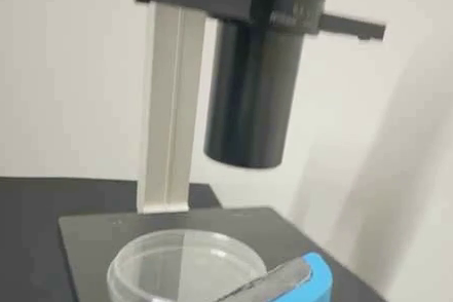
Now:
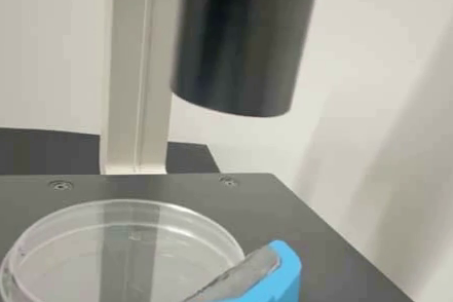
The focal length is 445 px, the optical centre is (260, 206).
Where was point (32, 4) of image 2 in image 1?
[84, 100]
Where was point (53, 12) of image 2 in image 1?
[101, 106]
